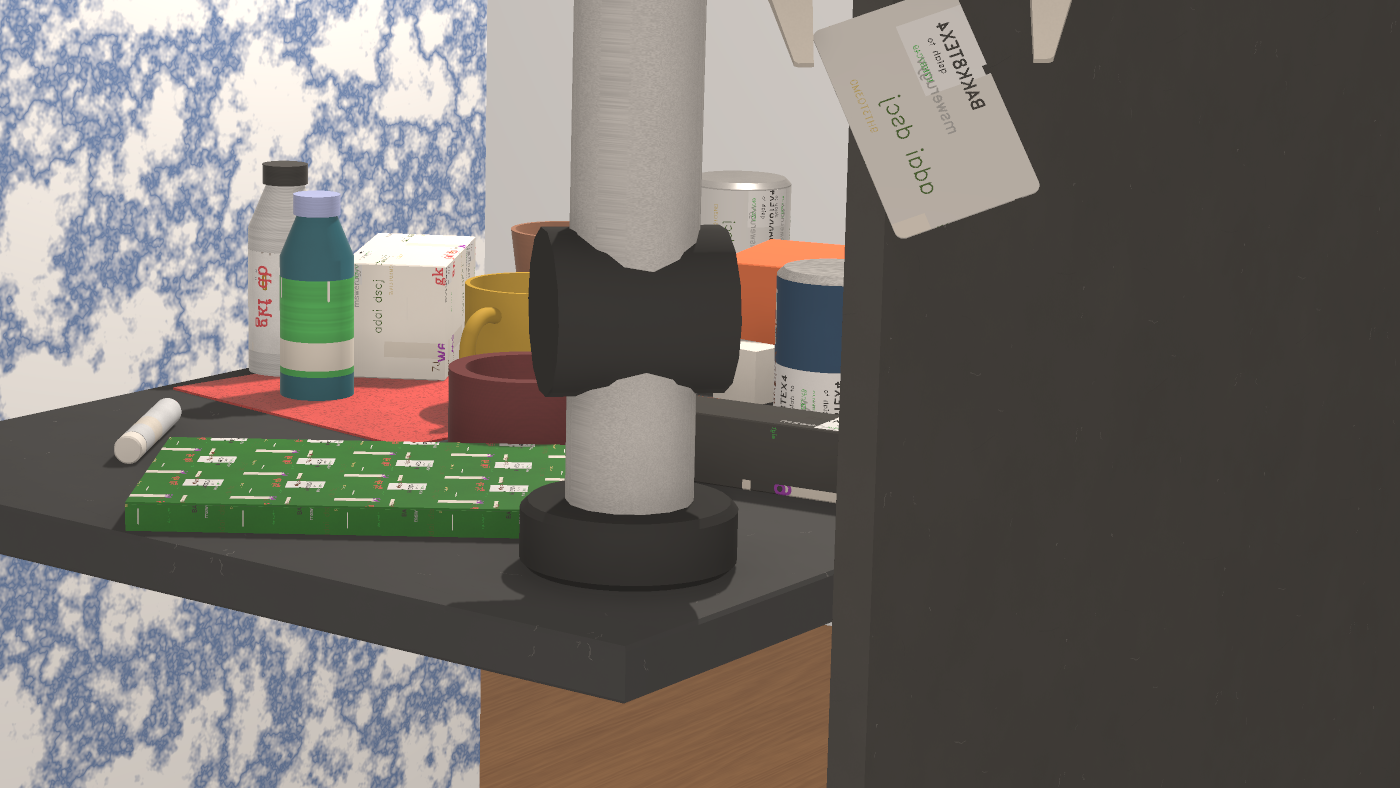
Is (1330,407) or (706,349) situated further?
(1330,407)

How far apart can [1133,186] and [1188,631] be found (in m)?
0.263

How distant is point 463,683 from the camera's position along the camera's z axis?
287.5 centimetres

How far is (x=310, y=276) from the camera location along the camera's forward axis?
78.81 inches

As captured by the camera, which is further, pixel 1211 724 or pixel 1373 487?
pixel 1373 487

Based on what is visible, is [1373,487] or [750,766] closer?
[1373,487]

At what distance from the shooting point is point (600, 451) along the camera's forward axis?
1606 millimetres

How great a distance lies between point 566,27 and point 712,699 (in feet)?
3.538

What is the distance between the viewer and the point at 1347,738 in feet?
6.169

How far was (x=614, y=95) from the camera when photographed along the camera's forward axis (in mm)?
1565

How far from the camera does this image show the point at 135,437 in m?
1.840

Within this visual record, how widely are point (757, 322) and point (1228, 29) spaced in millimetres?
539

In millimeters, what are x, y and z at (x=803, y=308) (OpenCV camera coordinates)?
(62, -51, 1889)

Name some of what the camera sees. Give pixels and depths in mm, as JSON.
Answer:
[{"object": "marker", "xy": [147, 431], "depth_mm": 1863}, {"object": "book", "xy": [340, 487], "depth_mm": 1732}]

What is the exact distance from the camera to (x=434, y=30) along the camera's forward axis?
271.5 centimetres

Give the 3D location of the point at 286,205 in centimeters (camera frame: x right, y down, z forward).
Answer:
(-27.2, -12.4, 207.5)

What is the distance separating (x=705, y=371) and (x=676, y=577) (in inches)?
4.15

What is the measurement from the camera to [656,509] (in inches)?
63.45
